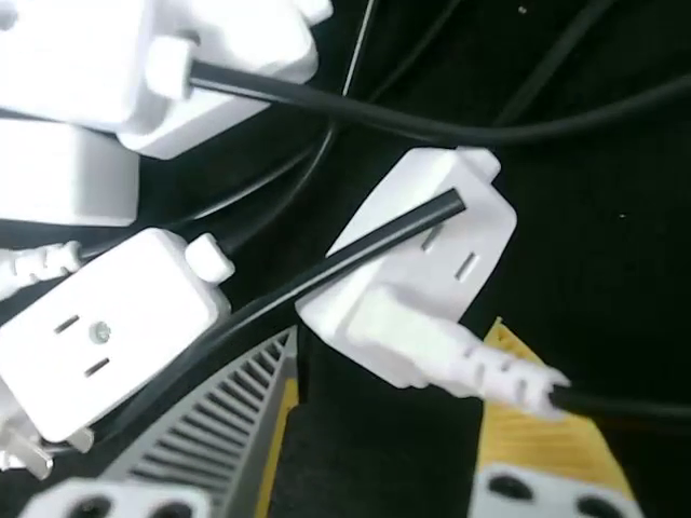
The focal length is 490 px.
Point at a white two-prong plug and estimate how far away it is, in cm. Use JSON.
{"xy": [390, 315], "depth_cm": 9.7}
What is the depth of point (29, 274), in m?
0.12
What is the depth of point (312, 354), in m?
0.14
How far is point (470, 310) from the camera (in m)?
0.13
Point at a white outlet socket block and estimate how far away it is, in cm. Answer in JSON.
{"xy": [262, 37], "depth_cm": 11.2}
